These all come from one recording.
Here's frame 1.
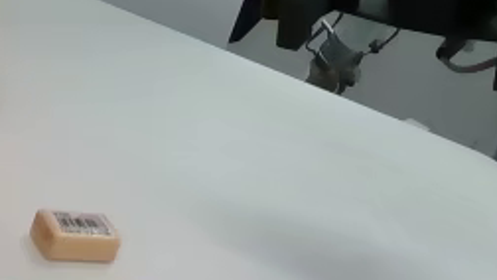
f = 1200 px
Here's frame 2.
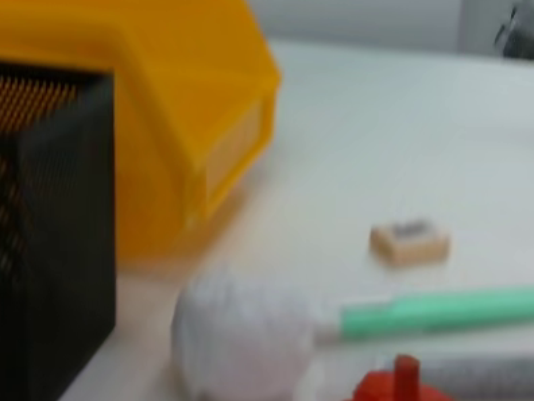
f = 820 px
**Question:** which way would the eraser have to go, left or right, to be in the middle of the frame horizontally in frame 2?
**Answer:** Left

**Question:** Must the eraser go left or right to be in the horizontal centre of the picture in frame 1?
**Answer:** Right

